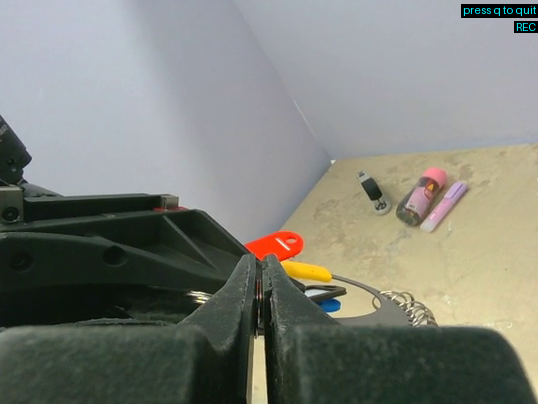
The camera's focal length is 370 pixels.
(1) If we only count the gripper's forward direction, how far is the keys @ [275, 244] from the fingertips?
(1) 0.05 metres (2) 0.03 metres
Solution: 2
